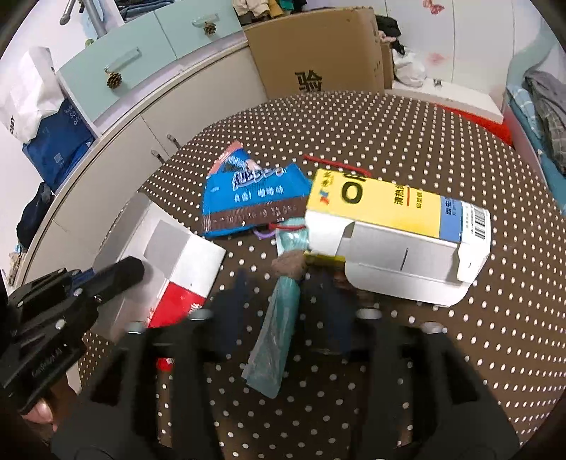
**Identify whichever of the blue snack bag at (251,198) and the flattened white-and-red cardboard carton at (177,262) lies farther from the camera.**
the blue snack bag

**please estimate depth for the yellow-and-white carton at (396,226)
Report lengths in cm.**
9 cm

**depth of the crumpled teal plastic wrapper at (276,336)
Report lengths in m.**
0.10 m

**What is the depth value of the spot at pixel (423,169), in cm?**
16 cm

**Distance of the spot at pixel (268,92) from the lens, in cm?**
83 cm

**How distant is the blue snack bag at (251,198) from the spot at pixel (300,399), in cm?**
13 cm

